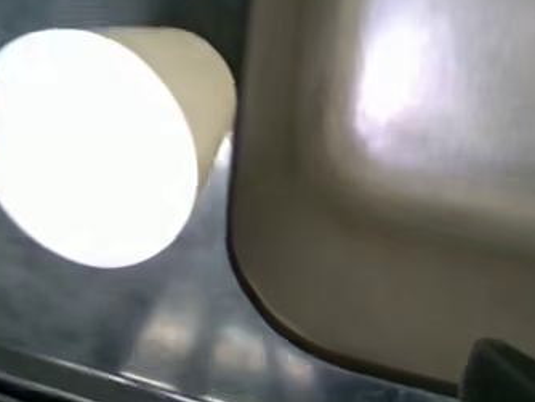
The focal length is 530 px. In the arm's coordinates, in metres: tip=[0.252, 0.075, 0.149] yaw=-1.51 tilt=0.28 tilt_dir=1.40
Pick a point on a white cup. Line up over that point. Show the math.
White cup: at (106, 103)
Where the gripper would land: (305, 118)
Offset right in the image ≈ -0.044 m
Offset up in the image ≈ 0.031 m
Image right, in the arm's axes = (cos(yaw), sin(yaw)) = (cos(-1.51), sin(-1.51)) = (0.061, -0.998)
Image up, in the arm's axes = (-sin(yaw), cos(yaw)) = (0.998, 0.061)
Move = offset right * image right + offset up * image up = -0.044 * (0.061, -0.998) + 0.031 * (0.998, 0.061) = (0.028, 0.046) m
New position = tip + move = (0.252, 0.075) + (0.028, 0.046) = (0.280, 0.121) m
Distance to move = sqrt(0.028^2 + 0.046^2) = 0.054 m
Lined up before moving (within 0.02 m)? 0.054 >= 0.02, so no
